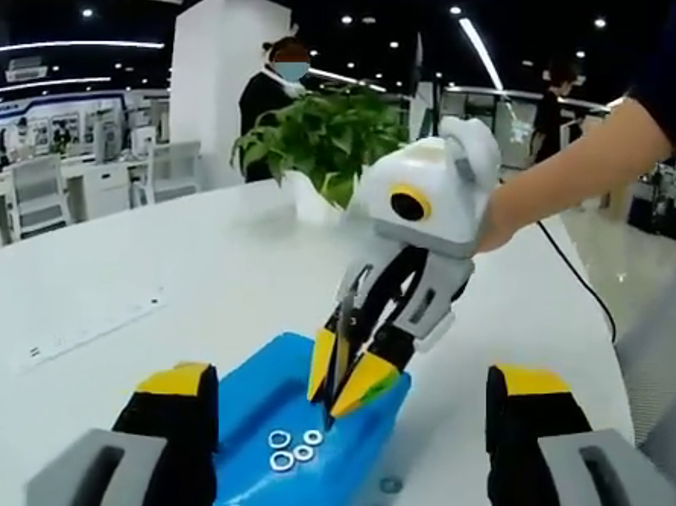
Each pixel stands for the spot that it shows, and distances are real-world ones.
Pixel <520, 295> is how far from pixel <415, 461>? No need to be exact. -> ~339 mm
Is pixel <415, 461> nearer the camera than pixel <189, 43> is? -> yes
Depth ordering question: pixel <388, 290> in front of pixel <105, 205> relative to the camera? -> yes
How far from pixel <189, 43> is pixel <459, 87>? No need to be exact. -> ~4465 mm
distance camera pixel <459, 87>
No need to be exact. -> ~4874 mm
